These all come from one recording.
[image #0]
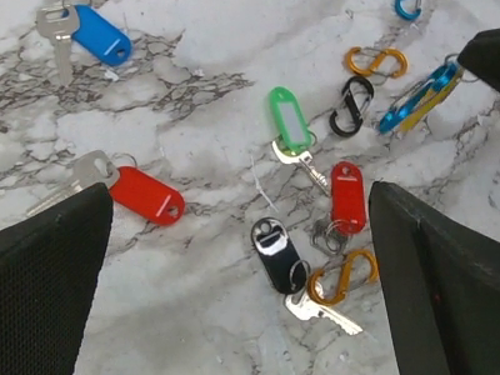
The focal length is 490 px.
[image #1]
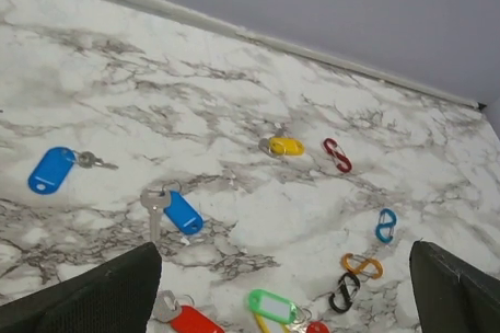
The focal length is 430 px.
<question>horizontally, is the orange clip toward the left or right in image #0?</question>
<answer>right</answer>
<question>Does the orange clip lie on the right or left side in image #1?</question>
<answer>right</answer>
